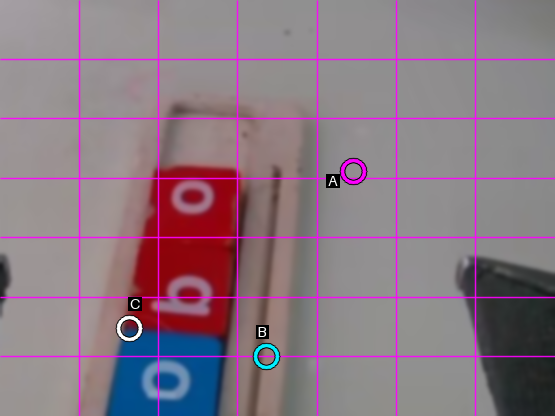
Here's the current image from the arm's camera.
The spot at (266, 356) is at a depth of 204mm.
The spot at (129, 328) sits 199mm from the camera.
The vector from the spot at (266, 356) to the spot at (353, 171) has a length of 80mm.
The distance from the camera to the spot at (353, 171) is 248mm.
